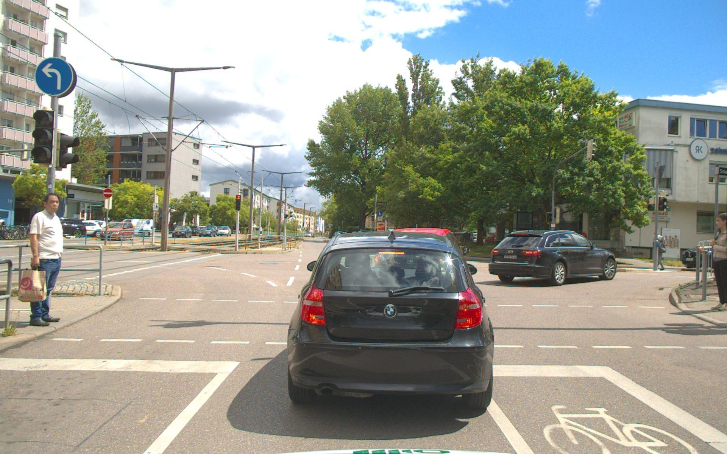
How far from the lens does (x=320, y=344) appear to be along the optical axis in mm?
4595

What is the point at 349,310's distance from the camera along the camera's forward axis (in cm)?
451

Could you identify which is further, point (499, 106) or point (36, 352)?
point (499, 106)

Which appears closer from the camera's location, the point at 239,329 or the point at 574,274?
the point at 239,329

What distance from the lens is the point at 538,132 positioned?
4060 cm

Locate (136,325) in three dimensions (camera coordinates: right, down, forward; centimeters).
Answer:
(-336, 140, 882)

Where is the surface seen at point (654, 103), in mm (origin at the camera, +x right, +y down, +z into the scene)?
(20019, -8004, 42893)

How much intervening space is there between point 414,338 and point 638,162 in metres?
37.0

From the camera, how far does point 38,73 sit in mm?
9775

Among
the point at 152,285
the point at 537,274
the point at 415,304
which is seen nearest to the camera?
the point at 415,304

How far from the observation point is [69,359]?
6.65 m

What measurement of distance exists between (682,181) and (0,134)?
213 feet

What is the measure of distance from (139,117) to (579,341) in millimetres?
30437

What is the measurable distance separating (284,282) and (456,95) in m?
39.8

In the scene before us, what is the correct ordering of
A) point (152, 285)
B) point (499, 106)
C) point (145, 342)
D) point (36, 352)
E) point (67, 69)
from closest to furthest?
point (36, 352)
point (145, 342)
point (67, 69)
point (152, 285)
point (499, 106)

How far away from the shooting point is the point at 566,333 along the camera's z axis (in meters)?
8.69

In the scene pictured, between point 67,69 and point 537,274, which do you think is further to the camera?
point 537,274

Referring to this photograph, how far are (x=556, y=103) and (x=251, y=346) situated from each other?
38.6 meters

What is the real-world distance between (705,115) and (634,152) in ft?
30.0

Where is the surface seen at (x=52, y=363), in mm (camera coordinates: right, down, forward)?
(-3370, 1424, 6507)

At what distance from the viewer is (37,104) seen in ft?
228

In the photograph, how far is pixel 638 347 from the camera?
25.2 feet

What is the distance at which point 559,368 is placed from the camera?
6.54m
